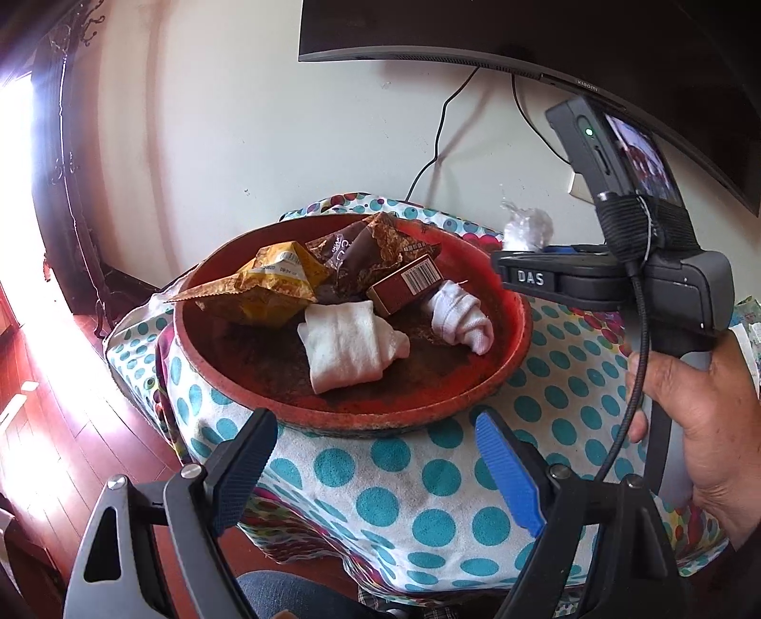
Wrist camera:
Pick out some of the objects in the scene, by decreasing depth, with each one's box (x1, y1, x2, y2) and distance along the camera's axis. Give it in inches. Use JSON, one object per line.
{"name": "brown snack bag", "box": [307, 212, 440, 298], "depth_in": 10.5}
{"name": "small brown box", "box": [367, 255, 443, 318], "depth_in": 9.7}
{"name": "white folded cloth", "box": [423, 280, 494, 355], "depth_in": 8.7}
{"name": "red round tray", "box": [175, 214, 532, 436], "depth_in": 8.2}
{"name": "clear plastic wrap", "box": [502, 200, 554, 252], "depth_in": 7.6}
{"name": "brown snack bag", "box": [170, 241, 330, 328], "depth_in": 7.5}
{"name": "white folded cloth", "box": [298, 300, 410, 394], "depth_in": 7.4}
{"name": "polka dot tablecloth", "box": [157, 194, 725, 605], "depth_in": 5.4}

